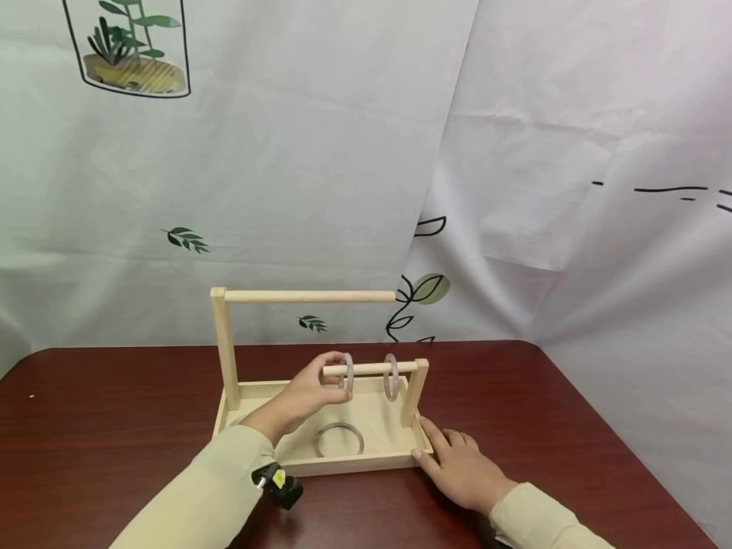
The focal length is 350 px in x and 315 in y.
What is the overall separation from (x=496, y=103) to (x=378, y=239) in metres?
0.279

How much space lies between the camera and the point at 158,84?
1.300ft

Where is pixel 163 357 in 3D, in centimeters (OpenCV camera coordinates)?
(-37.2, 16.9, 62.9)

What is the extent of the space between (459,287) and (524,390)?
24.0 cm

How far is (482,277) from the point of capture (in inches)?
27.07

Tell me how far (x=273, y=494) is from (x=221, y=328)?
219mm

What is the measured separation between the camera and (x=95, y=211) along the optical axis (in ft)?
1.555

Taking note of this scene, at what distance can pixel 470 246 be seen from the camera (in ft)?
2.136

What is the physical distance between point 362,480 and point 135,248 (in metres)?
0.492

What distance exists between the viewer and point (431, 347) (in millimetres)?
758

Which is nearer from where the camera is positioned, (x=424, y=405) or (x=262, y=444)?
(x=262, y=444)

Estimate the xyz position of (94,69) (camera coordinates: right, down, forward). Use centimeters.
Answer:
(-29.9, -25.0, 37.6)

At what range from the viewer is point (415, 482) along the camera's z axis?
473 millimetres

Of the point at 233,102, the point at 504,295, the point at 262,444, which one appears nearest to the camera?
the point at 262,444

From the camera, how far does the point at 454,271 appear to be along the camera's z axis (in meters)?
0.677

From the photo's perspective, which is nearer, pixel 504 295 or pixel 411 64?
pixel 411 64

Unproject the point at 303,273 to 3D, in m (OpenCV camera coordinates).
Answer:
(-0.108, -0.001, 0.602)

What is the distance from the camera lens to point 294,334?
2.242ft

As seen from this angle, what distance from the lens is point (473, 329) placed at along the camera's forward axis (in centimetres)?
75.4

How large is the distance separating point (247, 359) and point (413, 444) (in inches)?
15.34

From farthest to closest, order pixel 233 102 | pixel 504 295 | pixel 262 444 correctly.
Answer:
pixel 504 295
pixel 233 102
pixel 262 444

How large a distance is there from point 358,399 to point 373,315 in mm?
179

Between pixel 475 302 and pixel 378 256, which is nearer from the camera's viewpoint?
pixel 378 256
